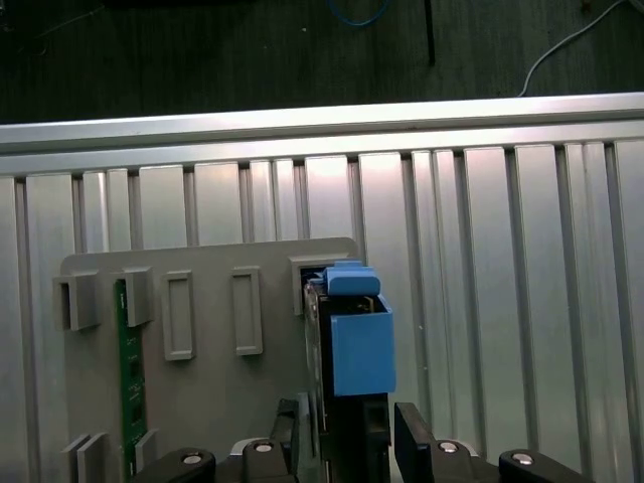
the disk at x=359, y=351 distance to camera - 123 millimeters.
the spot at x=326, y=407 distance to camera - 128 millimeters.
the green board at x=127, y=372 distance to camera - 251 millimeters.
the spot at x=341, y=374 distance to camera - 123 millimeters.
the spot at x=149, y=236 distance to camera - 281 millimeters.
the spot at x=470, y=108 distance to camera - 296 millimeters.
